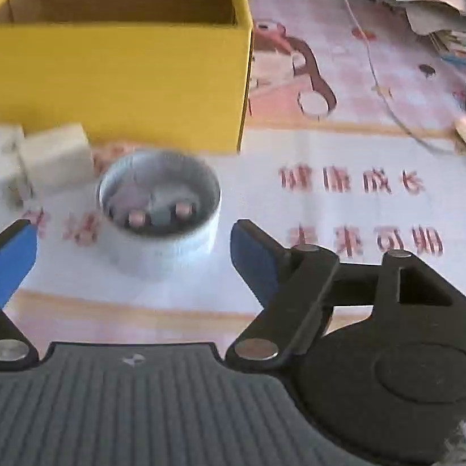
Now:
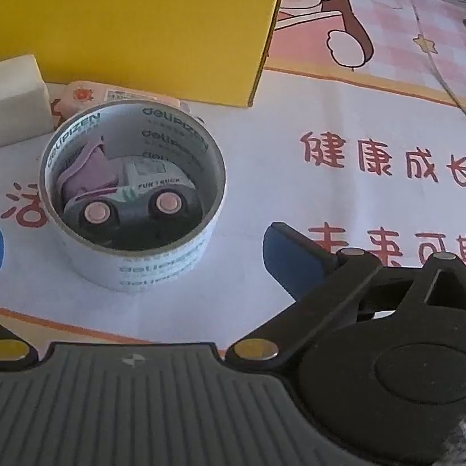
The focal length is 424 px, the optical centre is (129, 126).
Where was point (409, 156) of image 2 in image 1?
[366, 175]
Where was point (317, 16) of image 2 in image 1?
[290, 81]
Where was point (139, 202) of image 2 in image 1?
[164, 213]
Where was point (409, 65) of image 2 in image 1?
[367, 109]
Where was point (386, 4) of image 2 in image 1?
[349, 63]
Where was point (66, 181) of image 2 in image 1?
[112, 204]
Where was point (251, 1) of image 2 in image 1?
[230, 75]
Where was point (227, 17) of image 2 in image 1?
[214, 88]
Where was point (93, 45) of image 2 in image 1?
[122, 114]
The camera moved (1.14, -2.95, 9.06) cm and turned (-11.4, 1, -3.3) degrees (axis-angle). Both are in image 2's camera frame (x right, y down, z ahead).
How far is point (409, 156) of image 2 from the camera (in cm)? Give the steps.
Same point in image 1: (366, 175)
Lens distortion: too large to triangulate
Depth by eye ≈ 22.9 cm
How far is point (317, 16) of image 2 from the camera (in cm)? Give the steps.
Same point in image 1: (290, 81)
Lens distortion: too large to triangulate
Depth by eye ≈ 31.7 cm
